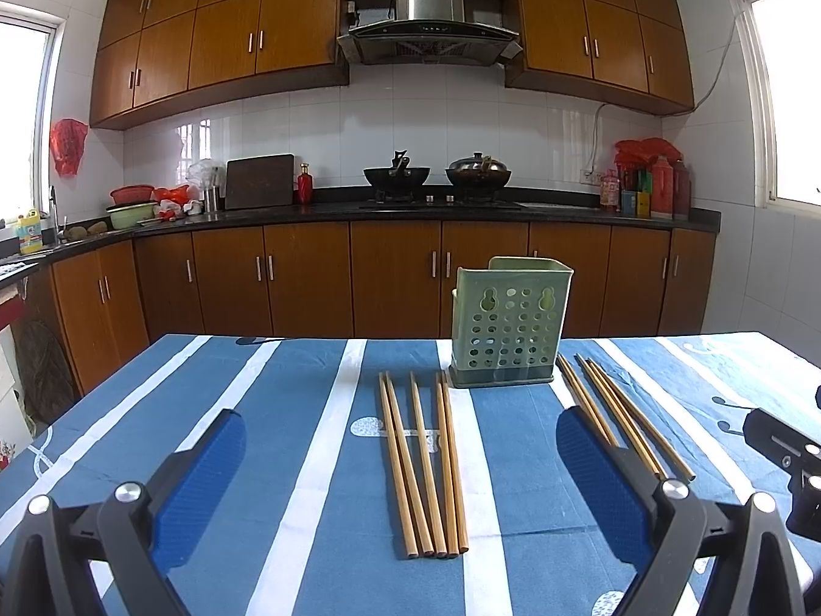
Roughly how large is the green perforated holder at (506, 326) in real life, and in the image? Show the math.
True span ≈ 15.5 cm
Edge pixels: (506, 385), (514, 257)
Apparent span = √((514 − 506)² + (385 − 257)²) = 128 px
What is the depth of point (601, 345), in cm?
53.1
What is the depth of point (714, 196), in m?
1.445
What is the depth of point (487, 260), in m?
1.532
